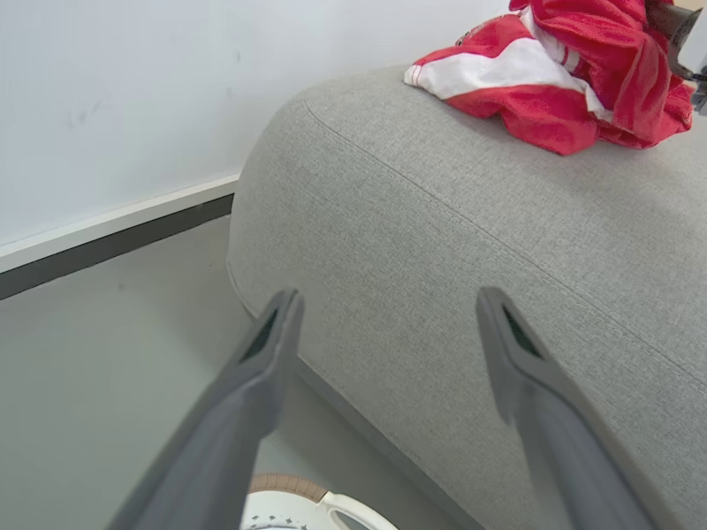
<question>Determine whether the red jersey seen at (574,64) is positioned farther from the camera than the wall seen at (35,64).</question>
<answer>No.</answer>
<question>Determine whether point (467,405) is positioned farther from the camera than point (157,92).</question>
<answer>No.</answer>
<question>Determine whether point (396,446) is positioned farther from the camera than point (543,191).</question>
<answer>Yes.</answer>
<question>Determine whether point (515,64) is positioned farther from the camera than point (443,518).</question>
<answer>No.</answer>
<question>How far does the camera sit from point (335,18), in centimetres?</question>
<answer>65.9 cm.</answer>
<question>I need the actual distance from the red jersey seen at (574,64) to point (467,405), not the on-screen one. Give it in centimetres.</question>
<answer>28.0 cm.</answer>
